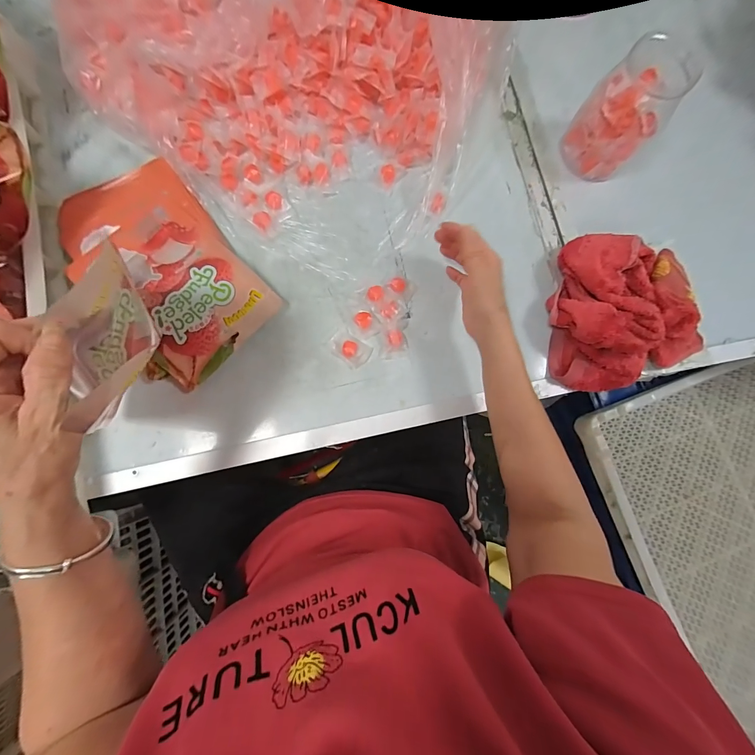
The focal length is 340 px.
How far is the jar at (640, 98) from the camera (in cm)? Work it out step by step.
Opposite edges: (687, 44), (569, 170)
Physical span ≈ 22.7 cm
Span in pixels = √((687 − 569)² + (170 − 44)²) = 173 px
Depth = focal length × physical span / span in pixels = 340 × 22.7 / 173 = 44.6 cm
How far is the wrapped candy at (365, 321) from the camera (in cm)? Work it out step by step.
Opposite edges: (365, 307), (365, 339)
Physical span ≈ 4.2 cm
Span in pixels = 339 − 307 = 32 px
Depth = focal length × physical span / span in pixels = 340 × 4.2 / 32 = 44.6 cm
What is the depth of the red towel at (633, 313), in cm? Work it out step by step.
Opposite edges: (611, 233), (611, 390)
Physical span ≈ 20.0 cm
Span in pixels = 390 − 233 = 157 px
Depth = focal length × physical span / span in pixels = 340 × 20.0 / 157 = 43.3 cm
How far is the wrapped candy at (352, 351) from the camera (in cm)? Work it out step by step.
Opposite edges: (332, 337), (367, 360)
Physical span ≈ 5.4 cm
Span in pixels = √((367 − 332)² + (360 − 337)²) = 42 px
Depth = focal length × physical span / span in pixels = 340 × 5.4 / 42 = 43.7 cm
